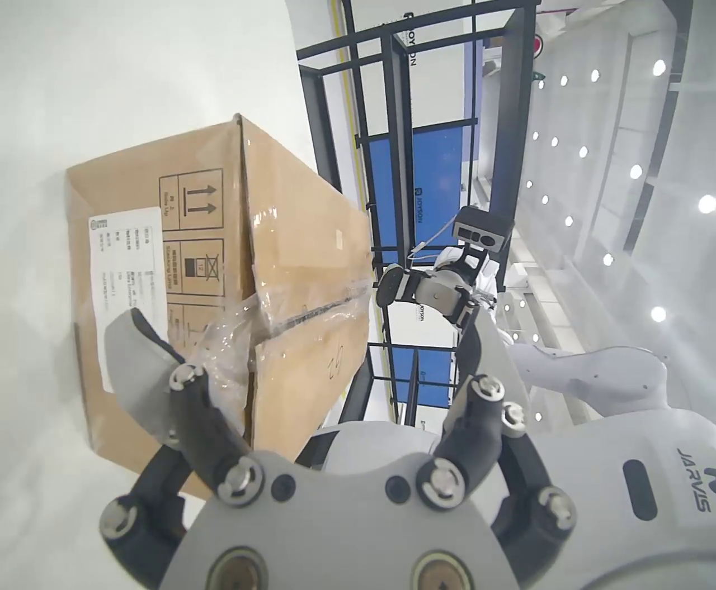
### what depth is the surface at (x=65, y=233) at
0.18 metres

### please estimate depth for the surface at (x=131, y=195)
0.16 metres

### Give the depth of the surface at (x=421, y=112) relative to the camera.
2.45 metres

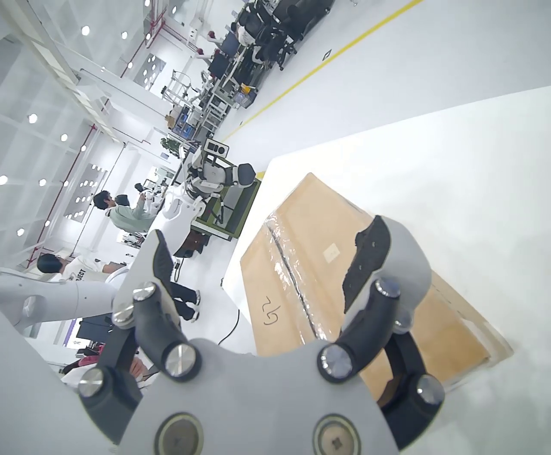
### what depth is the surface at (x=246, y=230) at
0.85 metres

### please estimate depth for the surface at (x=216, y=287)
2.26 metres

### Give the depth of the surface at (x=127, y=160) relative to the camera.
5.91 metres

